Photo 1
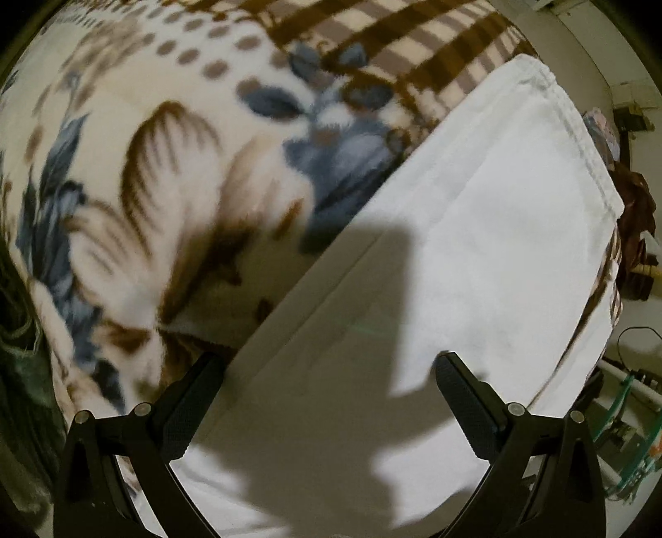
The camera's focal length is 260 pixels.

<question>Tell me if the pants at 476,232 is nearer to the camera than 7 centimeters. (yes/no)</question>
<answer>no</answer>
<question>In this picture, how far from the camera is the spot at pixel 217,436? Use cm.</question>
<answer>9.3</answer>
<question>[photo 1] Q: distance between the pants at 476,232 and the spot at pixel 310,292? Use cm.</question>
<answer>7.1</answer>
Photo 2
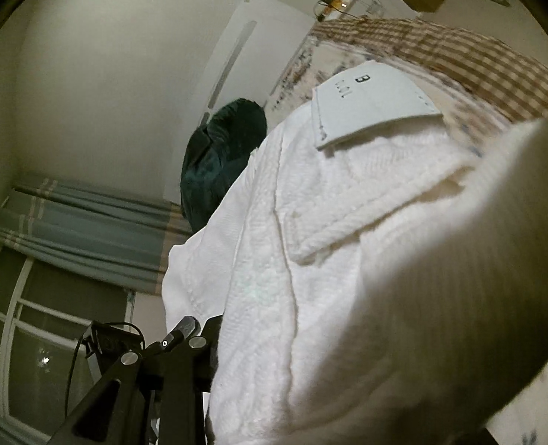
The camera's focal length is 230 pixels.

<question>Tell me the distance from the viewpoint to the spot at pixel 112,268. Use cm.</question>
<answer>135.8</answer>
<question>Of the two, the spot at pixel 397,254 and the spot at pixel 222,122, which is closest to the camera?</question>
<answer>spot at pixel 397,254</answer>
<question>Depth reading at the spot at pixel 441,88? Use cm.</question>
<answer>27.5</answer>
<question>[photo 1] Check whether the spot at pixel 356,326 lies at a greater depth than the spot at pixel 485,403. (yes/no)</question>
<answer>yes</answer>
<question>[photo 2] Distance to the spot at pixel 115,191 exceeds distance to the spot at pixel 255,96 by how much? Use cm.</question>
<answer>34.0</answer>
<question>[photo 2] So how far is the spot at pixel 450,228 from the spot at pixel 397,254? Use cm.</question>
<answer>2.2</answer>
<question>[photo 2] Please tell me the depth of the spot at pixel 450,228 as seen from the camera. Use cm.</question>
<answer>6.1</answer>
